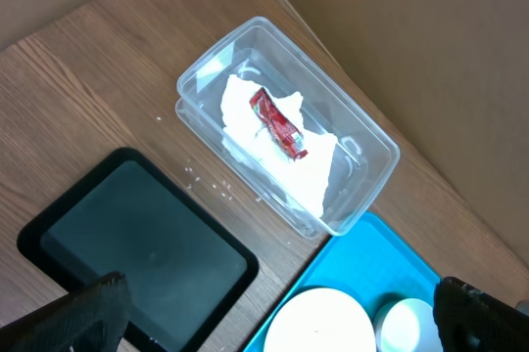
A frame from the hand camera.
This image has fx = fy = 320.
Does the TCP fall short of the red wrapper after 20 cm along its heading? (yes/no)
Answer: yes
